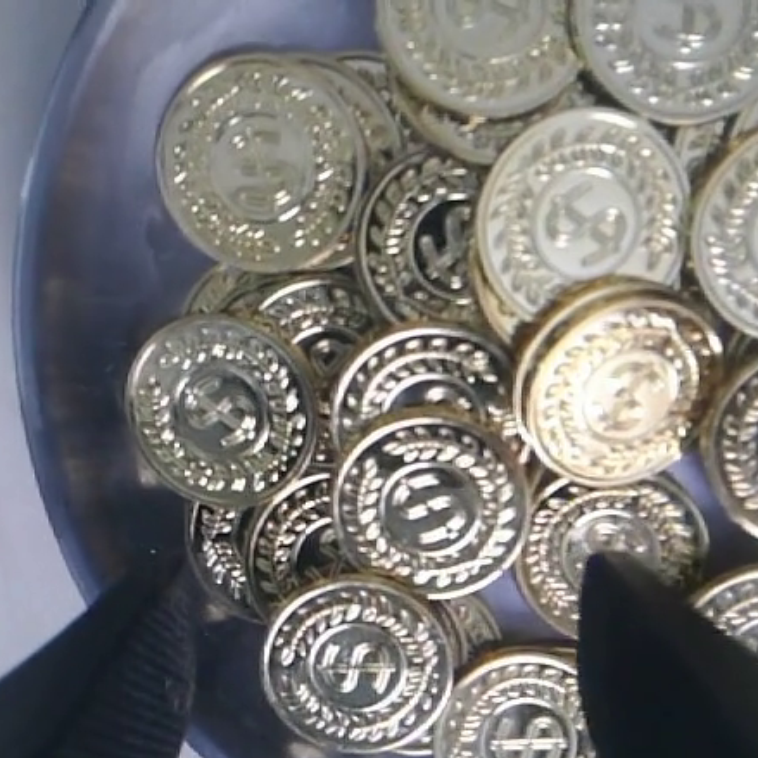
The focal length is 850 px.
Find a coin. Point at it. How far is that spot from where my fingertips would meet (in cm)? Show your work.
Where the fingertips would meet: pixel (390, 619), depth ≈ 12.0 cm
Coin: pixel (356, 651), depth ≈ 15.2 cm
Forward = object depth − fingertip depth = 15.2 − 12.0 = 3.2 cm
Right of the fingertips ≈ -0.6 cm
Down from the fingertips ≈ 1.5 cm
Distance = √(forward² + right² + down²) = √(3.2² + (-0.6)² + 1.5²) = 3.6 cm
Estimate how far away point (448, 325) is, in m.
0.138
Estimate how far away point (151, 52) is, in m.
0.135
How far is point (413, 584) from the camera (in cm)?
15.1
